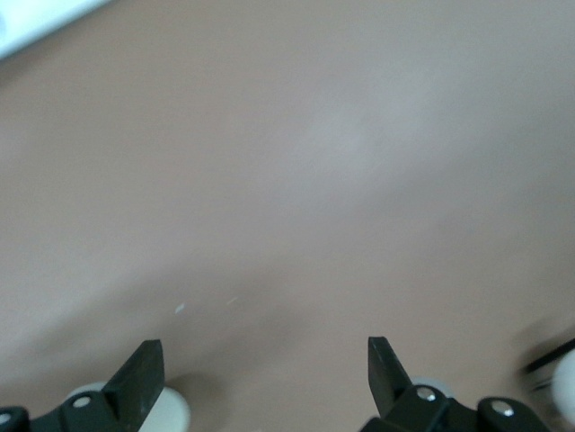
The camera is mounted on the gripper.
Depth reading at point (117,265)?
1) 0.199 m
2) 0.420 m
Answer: 2
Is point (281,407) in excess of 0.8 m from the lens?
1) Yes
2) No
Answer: 2
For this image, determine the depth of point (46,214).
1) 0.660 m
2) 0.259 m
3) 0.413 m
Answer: 3
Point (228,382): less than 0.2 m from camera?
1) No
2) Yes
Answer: 1
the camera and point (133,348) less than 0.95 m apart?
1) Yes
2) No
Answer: 1
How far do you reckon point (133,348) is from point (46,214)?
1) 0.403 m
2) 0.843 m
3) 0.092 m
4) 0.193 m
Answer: 4
